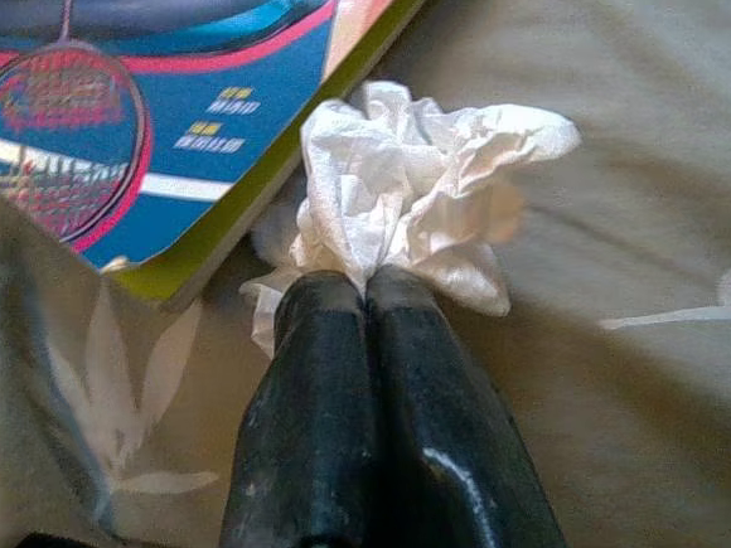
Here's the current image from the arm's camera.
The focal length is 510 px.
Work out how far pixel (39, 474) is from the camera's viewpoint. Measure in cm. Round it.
11cm
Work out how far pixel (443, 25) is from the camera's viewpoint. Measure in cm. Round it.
11cm
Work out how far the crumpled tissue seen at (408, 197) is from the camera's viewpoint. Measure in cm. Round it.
11cm
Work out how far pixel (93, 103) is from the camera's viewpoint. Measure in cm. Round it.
10cm
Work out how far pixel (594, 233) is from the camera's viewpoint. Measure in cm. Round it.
10cm
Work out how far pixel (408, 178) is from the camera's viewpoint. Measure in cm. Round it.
11cm
